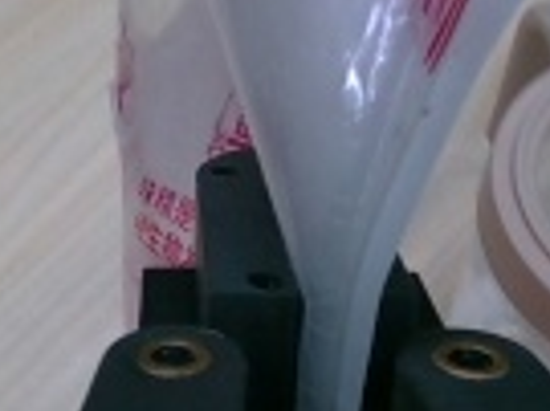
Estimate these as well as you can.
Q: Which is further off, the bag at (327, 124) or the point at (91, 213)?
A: point at (91, 213)
